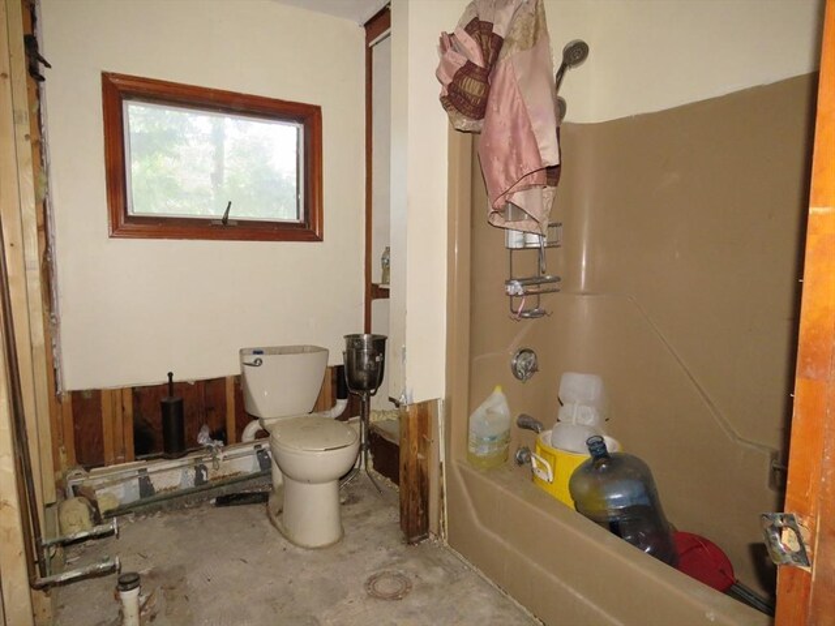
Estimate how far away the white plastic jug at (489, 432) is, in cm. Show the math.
Endpoints: (497, 385), (493, 467)
Actual size ≈ 31.4 cm
Size in the image = √((497 - 493)² + (467 - 385)²) = 82 px
Focal length ≈ 490 px
Distance = focal length · actual size / size in the image = 490 · 31.4 / 82 = 187.6 cm
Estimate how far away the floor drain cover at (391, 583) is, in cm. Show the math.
Endpoints: (364, 585), (412, 585)
Actual size ≈ 16.6 cm
Size in the image = 412 - 364 = 48 px
Distance = focal length · actual size / size in the image = 490 · 16.6 / 48 = 169.5 cm
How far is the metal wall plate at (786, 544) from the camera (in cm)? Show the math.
Endpoints: (786, 512), (786, 565)
Actual size ≈ 5.9 cm
Size in the image = 565 - 512 = 53 px
Distance = focal length · actual size / size in the image = 490 · 5.9 / 53 = 54.5 cm
